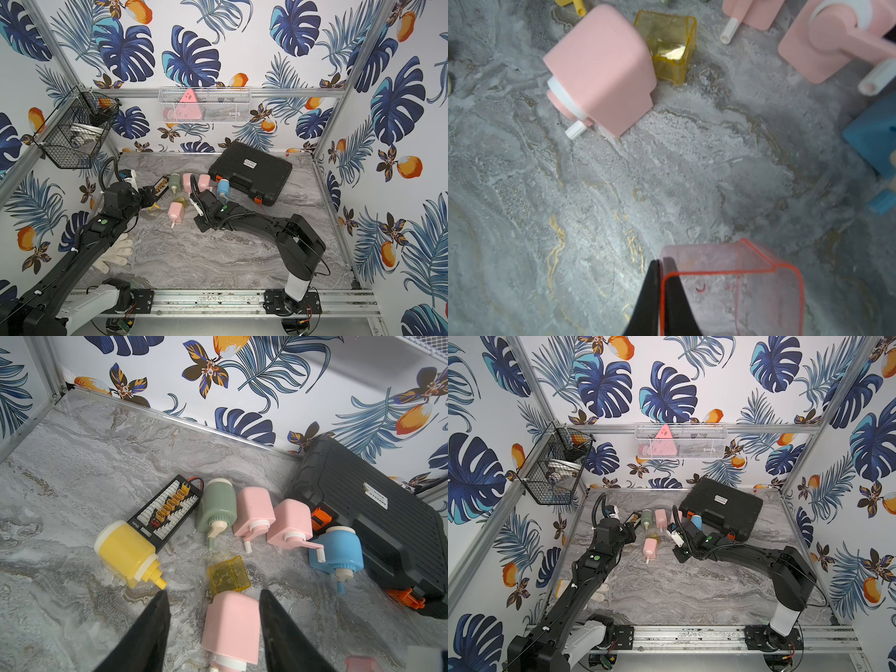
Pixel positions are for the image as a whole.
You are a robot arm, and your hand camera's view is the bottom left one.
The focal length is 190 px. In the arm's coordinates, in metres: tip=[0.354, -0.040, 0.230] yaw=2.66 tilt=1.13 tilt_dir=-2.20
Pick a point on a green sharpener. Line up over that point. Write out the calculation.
Green sharpener: at (219, 508)
Spot straight below the gripper: (167, 627)
Error right in the picture ~ 0.048 m
Error up in the picture ~ 0.143 m
Picture right, in the arm's axes = (cos(yaw), sin(yaw)) = (cos(2.66), sin(2.66)) = (-0.886, 0.463)
Picture up, in the arm's axes = (-sin(yaw), cos(yaw)) = (-0.463, -0.886)
Move = error right * picture right + error up * picture up = 0.048 * (-0.886, 0.463) + 0.143 * (-0.463, -0.886) = (-0.109, -0.104) m
Target = tip + move = (0.354, -0.040) + (-0.109, -0.104) = (0.245, -0.144) m
Length of the move = sqrt((-0.109)**2 + (-0.104)**2) = 0.151 m
Lined up before moving (within 0.02 m)? 0.151 >= 0.02, so no
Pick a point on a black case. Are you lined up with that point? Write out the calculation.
Black case: at (371, 524)
Spot straight below the gripper: (167, 627)
Error right in the picture ~ 0.383 m
Error up in the picture ~ 0.169 m
Picture right, in the arm's axes = (cos(yaw), sin(yaw)) = (cos(2.66), sin(2.66)) = (-0.886, 0.463)
Picture up, in the arm's axes = (-sin(yaw), cos(yaw)) = (-0.463, -0.886)
Move = error right * picture right + error up * picture up = 0.383 * (-0.886, 0.463) + 0.169 * (-0.463, -0.886) = (-0.418, 0.028) m
Target = tip + move = (0.354, -0.040) + (-0.418, 0.028) = (-0.064, -0.012) m
Length of the move = sqrt((-0.418)**2 + 0.028**2) = 0.419 m
Lined up (within 0.02 m)? 0.419 >= 0.02, so no
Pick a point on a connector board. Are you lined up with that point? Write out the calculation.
Connector board: at (167, 510)
Spot straight below the gripper: (167, 627)
Error right in the picture ~ -0.026 m
Error up in the picture ~ 0.159 m
Picture right, in the arm's axes = (cos(yaw), sin(yaw)) = (cos(2.66), sin(2.66)) = (-0.886, 0.463)
Picture up, in the arm's axes = (-sin(yaw), cos(yaw)) = (-0.463, -0.886)
Move = error right * picture right + error up * picture up = -0.026 * (-0.886, 0.463) + 0.159 * (-0.463, -0.886) = (-0.051, -0.153) m
Target = tip + move = (0.354, -0.040) + (-0.051, -0.153) = (0.303, -0.193) m
Length of the move = sqrt((-0.051)**2 + (-0.153)**2) = 0.161 m
Lined up (within 0.02 m)? 0.161 >= 0.02, so no
